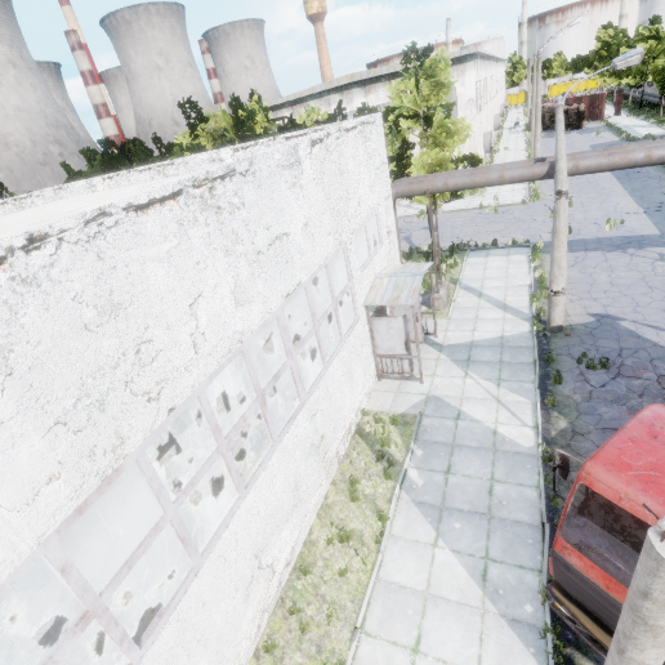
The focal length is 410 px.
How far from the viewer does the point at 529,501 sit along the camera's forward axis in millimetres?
9349

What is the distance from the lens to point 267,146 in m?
16.1

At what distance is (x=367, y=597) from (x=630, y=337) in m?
11.8

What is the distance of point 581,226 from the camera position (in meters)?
23.2

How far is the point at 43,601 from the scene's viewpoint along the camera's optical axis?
916 cm

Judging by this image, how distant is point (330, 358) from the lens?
35.2 feet

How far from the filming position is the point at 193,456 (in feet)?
40.9

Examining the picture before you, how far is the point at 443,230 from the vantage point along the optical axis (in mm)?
27495

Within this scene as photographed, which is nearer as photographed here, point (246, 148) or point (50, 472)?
point (50, 472)

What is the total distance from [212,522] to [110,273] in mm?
7726

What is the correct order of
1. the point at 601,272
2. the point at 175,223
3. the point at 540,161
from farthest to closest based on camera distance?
the point at 601,272, the point at 540,161, the point at 175,223

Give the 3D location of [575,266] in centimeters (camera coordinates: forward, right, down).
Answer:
(1908, 1089, -302)

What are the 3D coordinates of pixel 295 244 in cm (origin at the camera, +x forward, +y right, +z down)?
(884, -82, -192)

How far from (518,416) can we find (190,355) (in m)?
9.36

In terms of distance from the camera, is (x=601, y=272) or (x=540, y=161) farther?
(x=601, y=272)

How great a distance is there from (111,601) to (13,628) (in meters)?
2.14

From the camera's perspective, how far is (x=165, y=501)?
5654 mm

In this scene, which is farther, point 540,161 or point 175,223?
point 540,161

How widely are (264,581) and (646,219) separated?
2509 centimetres

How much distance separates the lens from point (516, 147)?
49664 mm

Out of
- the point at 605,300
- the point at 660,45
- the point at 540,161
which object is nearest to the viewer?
the point at 540,161

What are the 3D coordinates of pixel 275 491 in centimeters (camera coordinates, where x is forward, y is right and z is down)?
(825, -117, 317)

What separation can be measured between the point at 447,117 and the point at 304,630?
2034 centimetres
